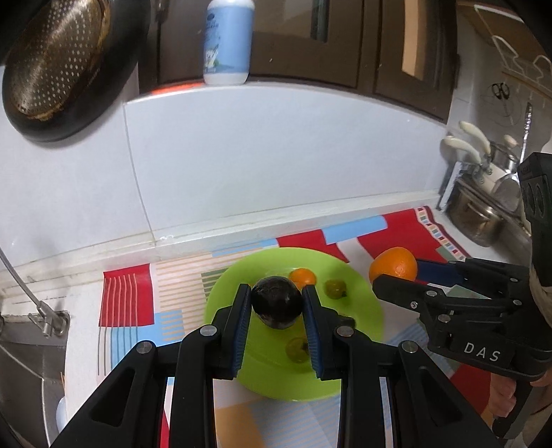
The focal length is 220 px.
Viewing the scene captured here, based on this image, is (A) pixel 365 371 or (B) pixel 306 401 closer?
(A) pixel 365 371

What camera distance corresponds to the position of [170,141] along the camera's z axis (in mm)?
223

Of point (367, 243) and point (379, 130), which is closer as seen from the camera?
point (379, 130)

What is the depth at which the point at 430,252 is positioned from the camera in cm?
36.6

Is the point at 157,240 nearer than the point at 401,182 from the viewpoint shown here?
Yes

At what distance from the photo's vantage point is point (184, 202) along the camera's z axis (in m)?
0.277

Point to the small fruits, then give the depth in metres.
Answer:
[303,276], 0.270 metres

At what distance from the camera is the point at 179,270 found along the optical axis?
0.288 metres

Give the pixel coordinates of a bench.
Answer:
(78, 348)

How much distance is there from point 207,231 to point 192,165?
10.4 centimetres

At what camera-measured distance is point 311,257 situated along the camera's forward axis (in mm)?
318

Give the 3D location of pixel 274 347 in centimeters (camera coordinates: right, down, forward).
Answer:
(-0.2, 13.8, 21.5)

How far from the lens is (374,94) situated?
34.3 centimetres

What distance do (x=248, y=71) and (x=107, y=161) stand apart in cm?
21.0

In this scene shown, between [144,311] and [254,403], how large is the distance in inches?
7.21

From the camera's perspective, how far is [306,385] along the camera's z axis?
171mm

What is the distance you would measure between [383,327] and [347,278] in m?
0.089

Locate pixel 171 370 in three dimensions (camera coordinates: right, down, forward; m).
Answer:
(-0.038, 0.053, 0.059)

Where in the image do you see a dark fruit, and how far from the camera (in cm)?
(276, 302), 10.1 cm

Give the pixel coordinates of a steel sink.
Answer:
[20,352]

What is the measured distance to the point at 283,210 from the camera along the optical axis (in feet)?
1.144
